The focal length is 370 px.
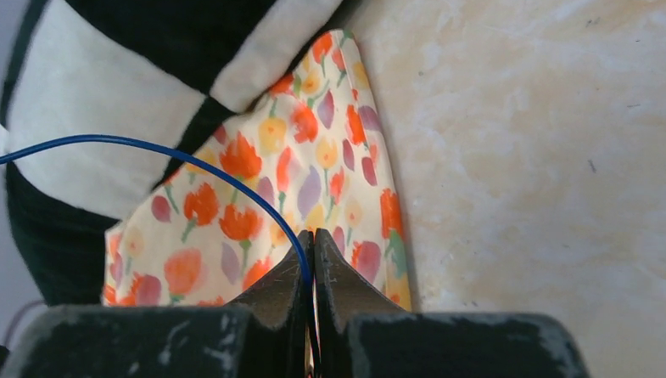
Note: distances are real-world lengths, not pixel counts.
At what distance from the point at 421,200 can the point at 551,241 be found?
0.07 m

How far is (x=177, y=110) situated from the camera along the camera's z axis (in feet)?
1.03

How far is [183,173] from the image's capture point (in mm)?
300

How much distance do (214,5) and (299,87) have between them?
92 mm

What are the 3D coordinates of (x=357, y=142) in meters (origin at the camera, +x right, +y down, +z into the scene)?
(0.017, -0.033, 0.260)

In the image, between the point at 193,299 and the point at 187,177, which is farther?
the point at 187,177

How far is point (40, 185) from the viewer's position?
0.31 metres

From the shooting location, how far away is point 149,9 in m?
0.28

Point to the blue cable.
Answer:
(177, 155)

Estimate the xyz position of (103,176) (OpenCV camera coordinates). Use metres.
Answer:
(-0.202, -0.011, 0.316)

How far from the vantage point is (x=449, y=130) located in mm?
230

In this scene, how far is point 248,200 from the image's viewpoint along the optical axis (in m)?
0.31

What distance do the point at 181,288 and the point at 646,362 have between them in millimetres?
257

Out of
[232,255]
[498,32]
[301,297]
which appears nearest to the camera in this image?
[301,297]

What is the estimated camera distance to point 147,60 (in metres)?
0.29

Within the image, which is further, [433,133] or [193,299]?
[193,299]

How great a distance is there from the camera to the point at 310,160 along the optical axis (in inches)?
11.51

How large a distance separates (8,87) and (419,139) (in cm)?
37.6
